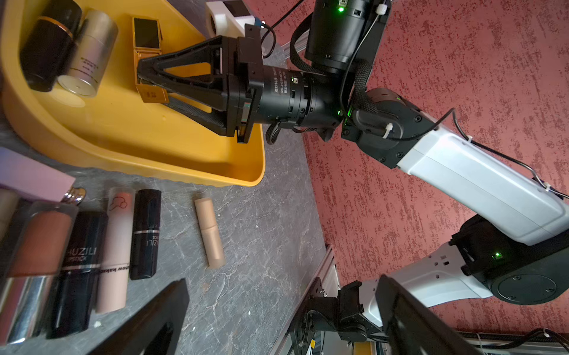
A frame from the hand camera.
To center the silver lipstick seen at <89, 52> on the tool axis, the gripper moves 16.0 centimeters to the left and 9.9 centimeters up.
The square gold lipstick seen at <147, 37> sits 23.8 centimeters from the gripper's fingertips.
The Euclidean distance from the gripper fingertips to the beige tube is 17.9 centimeters.
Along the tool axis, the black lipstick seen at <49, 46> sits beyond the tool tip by 11.0 centimeters.
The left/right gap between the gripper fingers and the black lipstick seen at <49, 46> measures 17.3 centimeters to the left.
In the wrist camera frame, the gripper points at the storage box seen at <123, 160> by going up.
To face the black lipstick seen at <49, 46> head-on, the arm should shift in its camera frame up.
